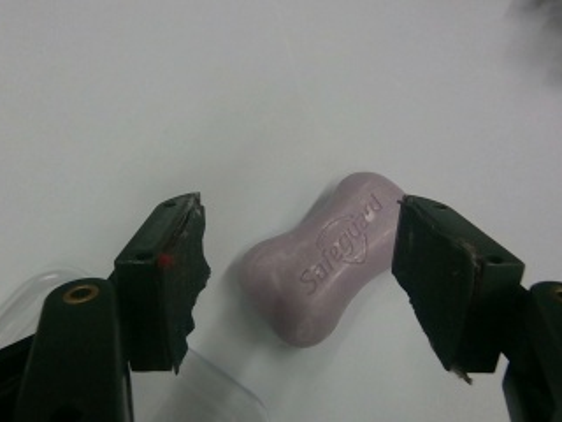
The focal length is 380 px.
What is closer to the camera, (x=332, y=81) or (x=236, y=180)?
(x=236, y=180)

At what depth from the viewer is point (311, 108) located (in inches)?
9.37

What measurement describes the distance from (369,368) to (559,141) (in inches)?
7.29

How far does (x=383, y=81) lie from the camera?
0.25m

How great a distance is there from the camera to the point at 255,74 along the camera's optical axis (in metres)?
0.25

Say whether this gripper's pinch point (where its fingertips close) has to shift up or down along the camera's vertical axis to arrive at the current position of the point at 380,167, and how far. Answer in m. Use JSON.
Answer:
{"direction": "up", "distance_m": 0.031}

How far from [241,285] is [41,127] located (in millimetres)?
158

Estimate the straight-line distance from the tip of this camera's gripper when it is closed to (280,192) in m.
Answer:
0.10

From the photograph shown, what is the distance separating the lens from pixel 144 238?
0.08 meters

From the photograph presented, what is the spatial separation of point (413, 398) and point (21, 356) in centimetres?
16.0

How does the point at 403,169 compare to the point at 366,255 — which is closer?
the point at 366,255

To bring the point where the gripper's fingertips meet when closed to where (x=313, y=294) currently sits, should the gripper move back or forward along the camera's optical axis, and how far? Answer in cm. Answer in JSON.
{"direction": "forward", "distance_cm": 4.5}

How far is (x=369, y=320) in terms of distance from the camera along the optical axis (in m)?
0.18

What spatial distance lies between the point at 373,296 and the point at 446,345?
0.362 ft

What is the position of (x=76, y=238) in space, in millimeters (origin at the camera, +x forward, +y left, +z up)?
(191, 106, -14)

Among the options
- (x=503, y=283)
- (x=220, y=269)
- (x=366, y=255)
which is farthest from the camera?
(x=220, y=269)

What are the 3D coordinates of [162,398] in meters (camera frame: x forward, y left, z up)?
(0.163, 0.052, -0.082)

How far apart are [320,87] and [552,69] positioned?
0.534 ft

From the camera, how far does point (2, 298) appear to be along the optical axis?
17.5 cm

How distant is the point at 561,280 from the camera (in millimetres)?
200

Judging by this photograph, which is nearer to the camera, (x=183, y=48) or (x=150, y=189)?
(x=150, y=189)

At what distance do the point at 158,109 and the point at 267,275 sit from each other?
0.13 meters

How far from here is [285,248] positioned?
0.543 ft

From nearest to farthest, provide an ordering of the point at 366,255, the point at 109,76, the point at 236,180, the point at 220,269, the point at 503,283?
1. the point at 503,283
2. the point at 366,255
3. the point at 220,269
4. the point at 236,180
5. the point at 109,76

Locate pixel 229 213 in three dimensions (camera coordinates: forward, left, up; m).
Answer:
(0.203, 0.028, -0.001)

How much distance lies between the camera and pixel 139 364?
7.6 centimetres

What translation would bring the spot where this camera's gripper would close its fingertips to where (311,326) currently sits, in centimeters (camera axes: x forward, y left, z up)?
(4.4, -0.7, -4.1)
